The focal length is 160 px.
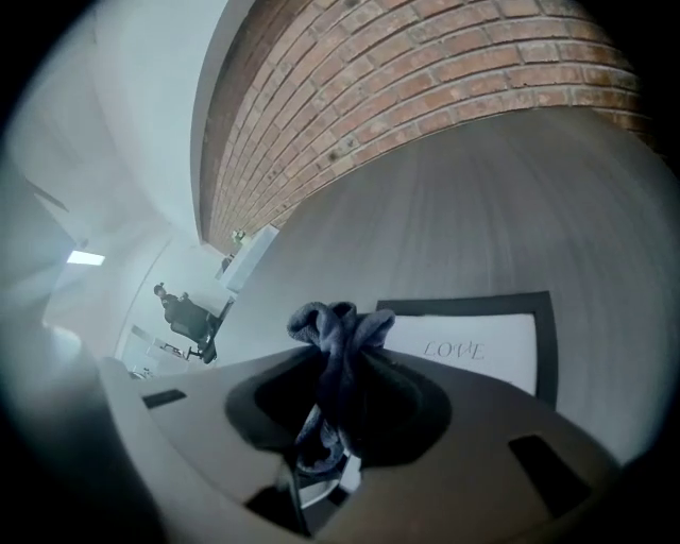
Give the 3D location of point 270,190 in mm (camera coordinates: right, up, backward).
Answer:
(-405, 471, -874)

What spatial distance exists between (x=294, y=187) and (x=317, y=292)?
2.352 feet

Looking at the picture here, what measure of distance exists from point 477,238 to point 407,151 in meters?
0.382

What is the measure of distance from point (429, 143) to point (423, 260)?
0.379 metres

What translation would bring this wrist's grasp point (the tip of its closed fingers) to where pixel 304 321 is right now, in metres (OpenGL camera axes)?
(-0.016, 0.016, -0.002)

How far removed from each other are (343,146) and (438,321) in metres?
0.625

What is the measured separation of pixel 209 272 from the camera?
321.0cm

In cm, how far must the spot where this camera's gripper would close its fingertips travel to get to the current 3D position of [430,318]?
9.5

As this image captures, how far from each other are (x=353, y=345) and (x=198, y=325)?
8.012 feet

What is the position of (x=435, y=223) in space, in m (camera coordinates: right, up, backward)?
(0.131, 0.060, -0.191)

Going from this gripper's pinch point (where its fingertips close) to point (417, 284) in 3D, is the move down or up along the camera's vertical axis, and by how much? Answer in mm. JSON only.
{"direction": "up", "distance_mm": 36}

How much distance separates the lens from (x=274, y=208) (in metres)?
1.019

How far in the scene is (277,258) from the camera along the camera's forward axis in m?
0.516

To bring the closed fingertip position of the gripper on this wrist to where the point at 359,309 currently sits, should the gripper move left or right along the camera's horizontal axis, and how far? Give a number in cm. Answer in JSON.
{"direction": "right", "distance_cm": 3.5}

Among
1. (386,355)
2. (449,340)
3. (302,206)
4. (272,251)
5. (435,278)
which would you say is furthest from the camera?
(302,206)

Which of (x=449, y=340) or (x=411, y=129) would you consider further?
(x=411, y=129)

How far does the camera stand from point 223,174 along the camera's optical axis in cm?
88.4

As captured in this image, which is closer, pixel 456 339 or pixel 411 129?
pixel 456 339

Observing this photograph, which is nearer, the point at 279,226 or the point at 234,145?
the point at 234,145

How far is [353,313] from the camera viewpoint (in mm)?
108

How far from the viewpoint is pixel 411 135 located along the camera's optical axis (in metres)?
0.380

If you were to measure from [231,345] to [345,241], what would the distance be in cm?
43.3

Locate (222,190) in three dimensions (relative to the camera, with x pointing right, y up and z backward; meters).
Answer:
(-0.931, 0.632, -1.063)

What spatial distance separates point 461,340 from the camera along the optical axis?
0.103m

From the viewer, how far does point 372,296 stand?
7.63 inches

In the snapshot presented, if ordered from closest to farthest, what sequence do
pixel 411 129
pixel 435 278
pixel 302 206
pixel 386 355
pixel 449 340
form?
pixel 386 355, pixel 449 340, pixel 435 278, pixel 411 129, pixel 302 206

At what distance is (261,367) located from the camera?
6.8cm
